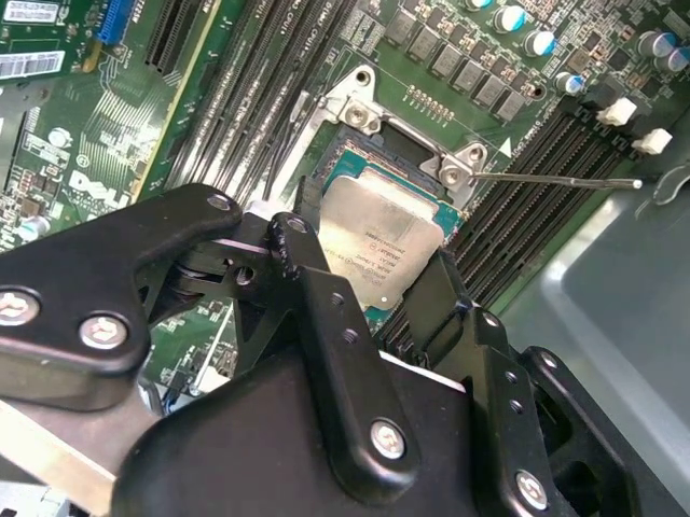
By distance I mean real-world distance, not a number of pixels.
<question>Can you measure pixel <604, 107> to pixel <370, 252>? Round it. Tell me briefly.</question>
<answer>Roughly 10 centimetres.</answer>
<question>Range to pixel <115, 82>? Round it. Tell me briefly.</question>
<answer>Roughly 16 centimetres from the viewpoint.</answer>
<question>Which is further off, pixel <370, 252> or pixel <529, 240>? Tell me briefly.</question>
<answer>Pixel <529, 240> is the more distant one.</answer>
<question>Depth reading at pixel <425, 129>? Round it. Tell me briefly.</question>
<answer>It's 17 centimetres away.</answer>
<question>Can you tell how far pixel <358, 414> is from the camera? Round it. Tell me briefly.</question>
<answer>Around 6 centimetres.</answer>
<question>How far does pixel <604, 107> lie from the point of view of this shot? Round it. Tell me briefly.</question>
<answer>That's 15 centimetres.</answer>
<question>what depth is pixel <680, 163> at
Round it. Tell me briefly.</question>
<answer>I'd say 17 centimetres.</answer>
